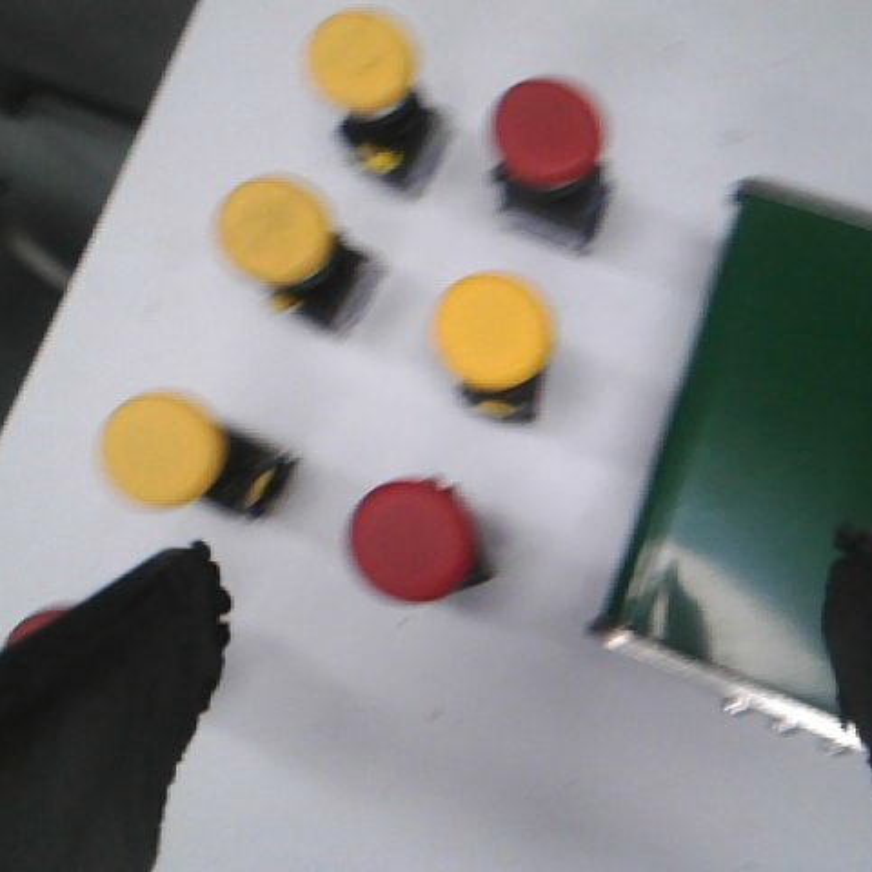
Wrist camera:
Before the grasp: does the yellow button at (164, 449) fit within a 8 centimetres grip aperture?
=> yes
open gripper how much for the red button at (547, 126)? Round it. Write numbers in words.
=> three centimetres
